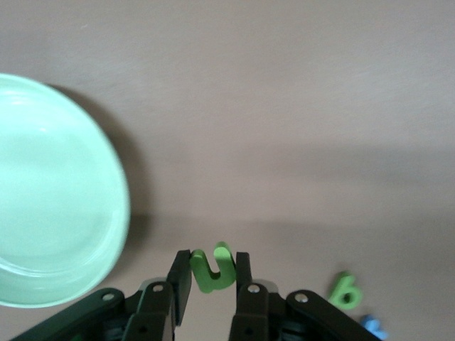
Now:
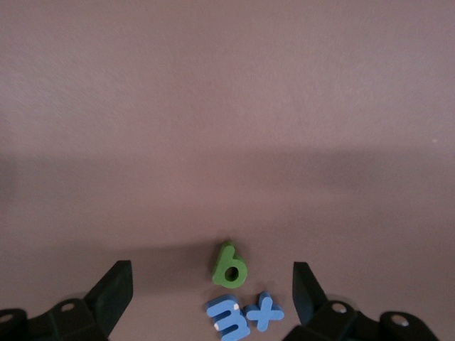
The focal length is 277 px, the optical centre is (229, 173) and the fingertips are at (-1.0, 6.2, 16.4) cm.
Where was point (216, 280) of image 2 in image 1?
[336, 301]
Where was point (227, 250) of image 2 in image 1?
[347, 279]
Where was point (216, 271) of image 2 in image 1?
[336, 295]
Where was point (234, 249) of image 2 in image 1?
[355, 278]
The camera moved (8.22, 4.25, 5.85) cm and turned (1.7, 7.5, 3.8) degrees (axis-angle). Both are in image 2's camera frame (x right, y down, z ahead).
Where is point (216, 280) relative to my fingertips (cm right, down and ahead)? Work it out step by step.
Same point in image 1: (336, 301)
Lens distortion: small
Corrected for the turn = (336, 301) rotated by (-1.7, -7.5, -3.8) degrees = (305, 299)
Shift in x = 305 − 216 = 89 px
Pixels from centre = 305 − 229 = 76 px
Depth = (focal length × move right − pixels from centre × move ahead) / shift = (277 × 8.22 − 76 × 5.85) / 89 = (2276.94 − 444.6) / 89 = 1832.34 / 89 = 20.6 cm
Right of the camera = (x − centre x) × depth / focal length = (216 − 229) × 20.6 / 277 = -1.0 cm
Down from the camera = (y − centre y) × depth / focal length = (280 − 173) × 20.6 / 277 = 8.0 cm
From the fingertips = (right, down, depth) − fingertips = (-1.0, 8.0, 20.6) − (-1.0, 6.2, 16.4) = (0.0, 1.8, 4.2) cm
Between the fingers? no
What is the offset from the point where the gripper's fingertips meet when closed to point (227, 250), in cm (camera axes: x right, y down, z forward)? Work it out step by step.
Same point in image 1: (347, 279)
Lens distortion: small
Corrected for the turn = (347, 279) rotated by (-1.7, -7.5, -3.8) degrees = (314, 277)
Shift in x = 314 − 227 = 87 px
Pixels from centre = 314 − 229 = 85 px
Depth = (focal length × move right − pixels from centre × move ahead) / shift = (277 × 8.22 − 85 × 5.85) / 87 = (2276.94 − 497.25) / 87 = 1779.69 / 87 = 20.5 cm
Right of the camera = (x − centre x) × depth / focal length = (227 − 229) × 20.5 / 277 = -0.1 cm
Down from the camera = (y − centre y) × depth / focal length = (250 − 173) × 20.5 / 277 = 5.7 cm
From the fingertips = (right, down, depth) − fingertips = (-0.1, 5.7, 20.5) − (-1.0, 6.2, 16.4) = (0.9, -0.5, 4.1) cm
Between the fingers? no
